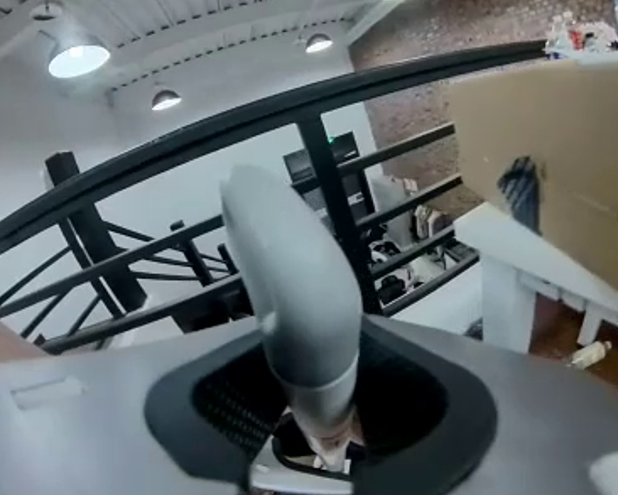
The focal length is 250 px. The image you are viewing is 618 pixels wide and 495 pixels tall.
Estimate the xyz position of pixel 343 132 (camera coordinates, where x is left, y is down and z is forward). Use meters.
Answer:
(-0.816, -2.731, 5.644)

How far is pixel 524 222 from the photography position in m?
0.182

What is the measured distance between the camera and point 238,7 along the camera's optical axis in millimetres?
2760

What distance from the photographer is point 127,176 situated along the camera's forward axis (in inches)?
20.31

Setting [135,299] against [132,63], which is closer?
[135,299]

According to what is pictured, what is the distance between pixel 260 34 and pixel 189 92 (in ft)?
6.394

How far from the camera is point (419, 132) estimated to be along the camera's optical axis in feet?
13.978

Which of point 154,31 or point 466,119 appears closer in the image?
point 466,119

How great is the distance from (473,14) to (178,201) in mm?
6157

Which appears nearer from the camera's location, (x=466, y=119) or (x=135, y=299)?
(x=466, y=119)

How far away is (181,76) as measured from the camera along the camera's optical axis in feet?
14.117

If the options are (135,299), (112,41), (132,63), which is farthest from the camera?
(132,63)

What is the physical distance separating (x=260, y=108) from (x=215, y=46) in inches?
211.33

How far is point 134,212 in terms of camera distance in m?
4.659

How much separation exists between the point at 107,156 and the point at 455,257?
5.841 meters

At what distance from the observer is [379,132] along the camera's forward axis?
18.330 feet

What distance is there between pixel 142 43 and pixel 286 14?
229.7 centimetres

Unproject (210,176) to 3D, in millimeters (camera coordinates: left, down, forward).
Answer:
(2131, -1447, 5157)

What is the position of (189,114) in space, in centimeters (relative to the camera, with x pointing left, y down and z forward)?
(258.2, -269.6, 467.2)

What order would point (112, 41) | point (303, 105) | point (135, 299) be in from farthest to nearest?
point (112, 41), point (135, 299), point (303, 105)

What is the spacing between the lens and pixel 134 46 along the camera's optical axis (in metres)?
2.679

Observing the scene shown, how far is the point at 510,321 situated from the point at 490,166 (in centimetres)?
20.0

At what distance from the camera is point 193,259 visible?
3291mm
